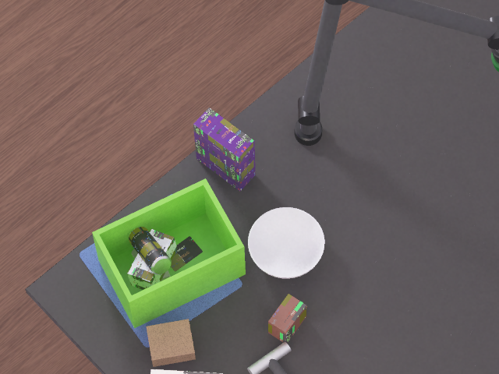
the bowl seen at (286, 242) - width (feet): 0.6
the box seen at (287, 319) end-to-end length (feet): 0.3
